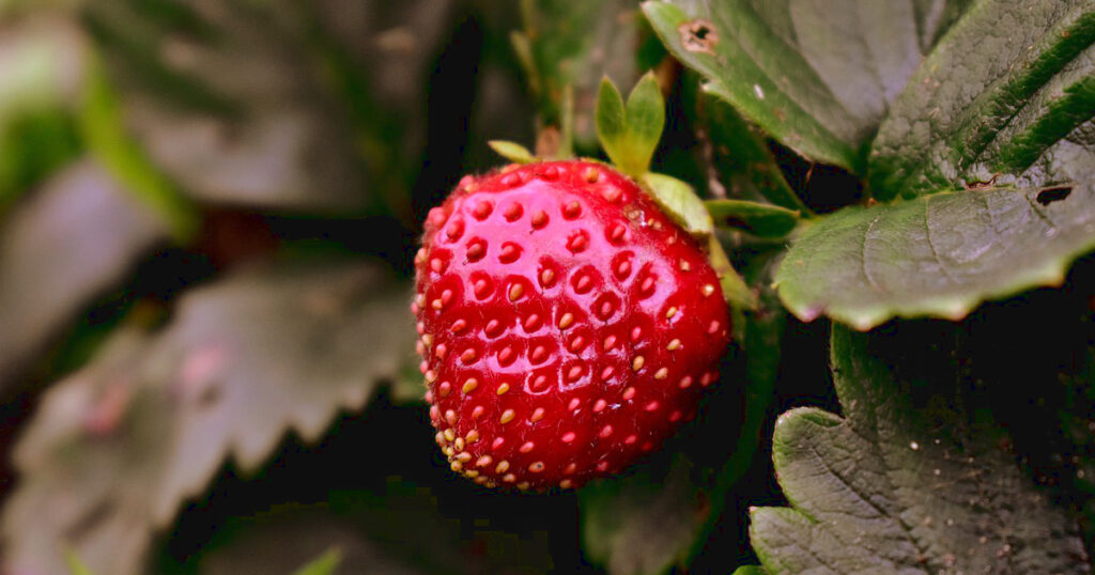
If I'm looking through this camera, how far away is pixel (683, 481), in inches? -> About 4.1 inches
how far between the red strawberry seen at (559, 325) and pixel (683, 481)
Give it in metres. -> About 0.020 metres
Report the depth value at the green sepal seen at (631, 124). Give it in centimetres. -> About 9.9 centimetres
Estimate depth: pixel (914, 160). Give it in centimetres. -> About 9.5 centimetres
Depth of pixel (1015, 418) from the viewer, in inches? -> About 3.4 inches
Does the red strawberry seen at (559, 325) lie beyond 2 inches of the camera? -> Yes
